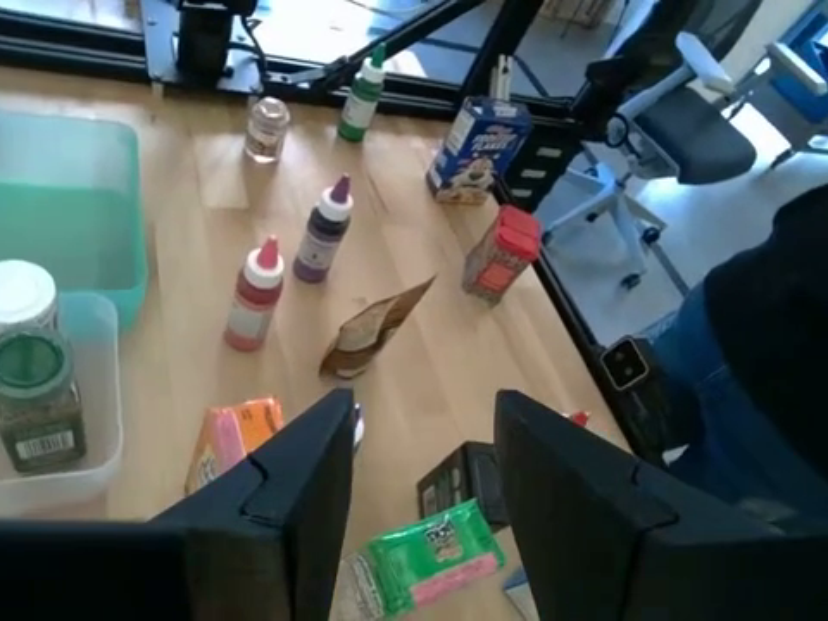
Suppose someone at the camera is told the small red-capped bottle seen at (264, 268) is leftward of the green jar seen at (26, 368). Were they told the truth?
No.
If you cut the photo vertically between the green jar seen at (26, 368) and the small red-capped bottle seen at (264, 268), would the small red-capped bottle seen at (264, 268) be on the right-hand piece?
Yes.
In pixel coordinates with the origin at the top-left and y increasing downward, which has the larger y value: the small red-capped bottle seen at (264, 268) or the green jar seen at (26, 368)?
The green jar.
